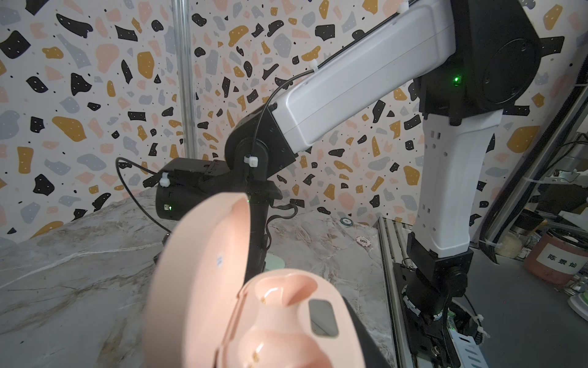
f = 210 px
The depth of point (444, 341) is 0.338 meters.
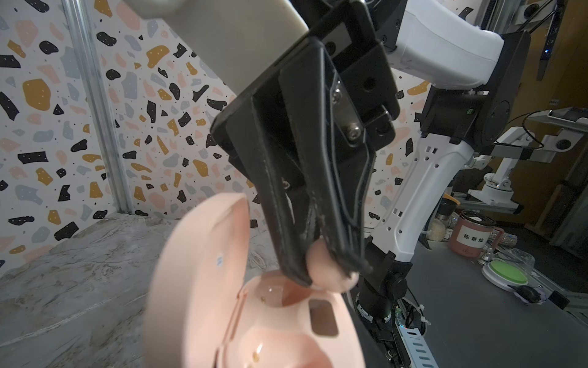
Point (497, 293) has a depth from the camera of 0.502 meters.
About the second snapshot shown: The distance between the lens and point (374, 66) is 0.102 meters.
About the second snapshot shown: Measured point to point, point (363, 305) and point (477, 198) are 1.017 meters apart.
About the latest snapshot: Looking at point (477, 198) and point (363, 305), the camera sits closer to point (363, 305).
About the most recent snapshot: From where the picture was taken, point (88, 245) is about 0.526 meters away.
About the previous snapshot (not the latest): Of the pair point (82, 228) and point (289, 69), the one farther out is point (289, 69).
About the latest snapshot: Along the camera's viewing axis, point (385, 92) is 0.111 meters out.
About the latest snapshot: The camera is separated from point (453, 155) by 0.306 meters.
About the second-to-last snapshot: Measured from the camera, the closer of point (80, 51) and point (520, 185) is point (80, 51).
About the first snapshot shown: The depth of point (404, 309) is 0.382 meters.
